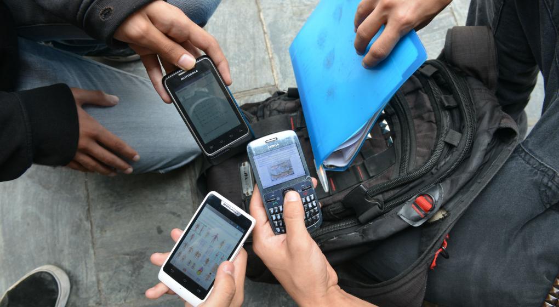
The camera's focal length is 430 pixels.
In this image, is the white motorola smartphone at x=205, y=248 narrower than 3 centimetres?
=> Nope
Tell me which of the backpack buckle at x=422, y=206 and the white motorola smartphone at x=205, y=248 is more distant from the lens. Answer in a sentence.
=> That's the white motorola smartphone.
Between the white motorola smartphone at x=205, y=248 and the backpack buckle at x=422, y=206, which object is physically bigger? Answer in a sentence.
=> The white motorola smartphone is the bigger object.
How long is the black sleeve cuff at x=52, y=123, as best you can tell? Tell me briefly.
=> Probably 9.3 centimetres.
Estimate the distance that separates the black sleeve cuff at x=52, y=123 and the backpack buckle at x=422, y=206. Tell me briefly.
=> roughly 42.4 centimetres
